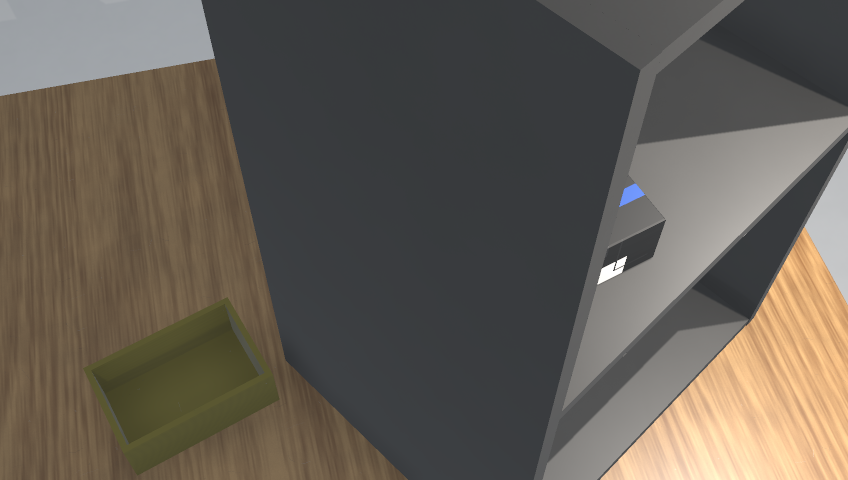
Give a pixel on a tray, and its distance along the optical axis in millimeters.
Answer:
(182, 385), 790 millimeters

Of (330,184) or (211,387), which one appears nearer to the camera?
(330,184)

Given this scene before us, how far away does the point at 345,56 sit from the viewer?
1.370 feet

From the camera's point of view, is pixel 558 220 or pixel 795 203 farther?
pixel 795 203

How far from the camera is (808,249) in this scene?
34.12 inches

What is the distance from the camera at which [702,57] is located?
634 mm

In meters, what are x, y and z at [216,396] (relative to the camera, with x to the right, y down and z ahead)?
(-0.159, 0.120, 0.785)

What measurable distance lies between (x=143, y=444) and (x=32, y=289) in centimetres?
19.9

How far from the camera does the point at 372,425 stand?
734mm

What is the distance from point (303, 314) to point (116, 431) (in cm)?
16.5

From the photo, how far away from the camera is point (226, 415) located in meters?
0.760

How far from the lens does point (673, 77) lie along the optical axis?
0.625m

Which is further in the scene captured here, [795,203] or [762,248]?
[762,248]

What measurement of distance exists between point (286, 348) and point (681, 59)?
1.179 ft

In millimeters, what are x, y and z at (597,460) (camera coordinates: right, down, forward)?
(127, 161, 751)

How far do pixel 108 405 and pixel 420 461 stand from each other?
0.765 feet

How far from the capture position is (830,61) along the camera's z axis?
1.980ft

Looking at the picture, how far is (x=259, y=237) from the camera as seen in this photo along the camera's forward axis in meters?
0.658
